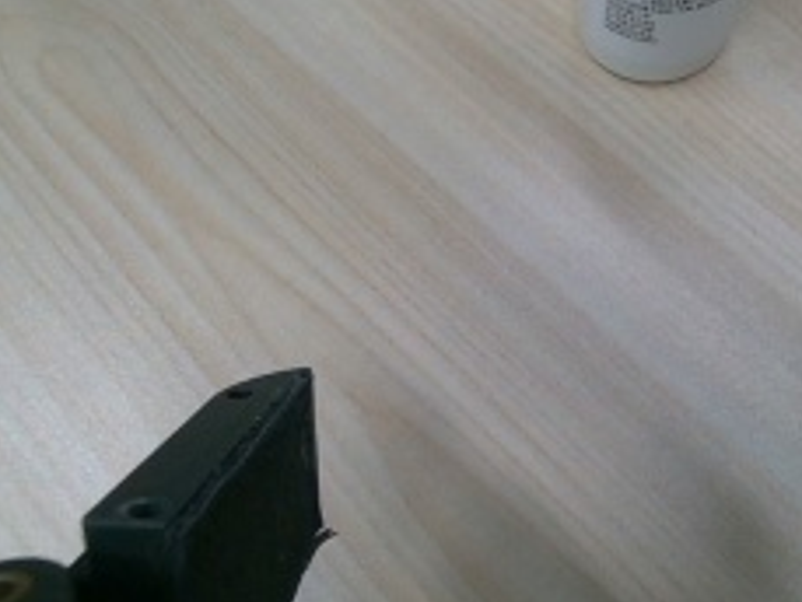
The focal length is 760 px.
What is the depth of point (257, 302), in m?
0.139
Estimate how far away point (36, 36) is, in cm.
15.9
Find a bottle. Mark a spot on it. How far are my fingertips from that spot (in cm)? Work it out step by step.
Where the fingertips would meet: at (574, 401), depth ≈ 11.2 cm
Bottle: at (667, 1), depth ≈ 12.9 cm
Forward = object depth − fingertip depth = 12.9 − 11.2 = 1.7 cm
Right of the fingertips ≈ 1.7 cm
Down from the fingertips ≈ -6.7 cm
Distance = √(forward² + right² + down²) = √(1.7² + 1.7² + (-6.7)²) = 7.1 cm
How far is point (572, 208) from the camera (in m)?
0.143
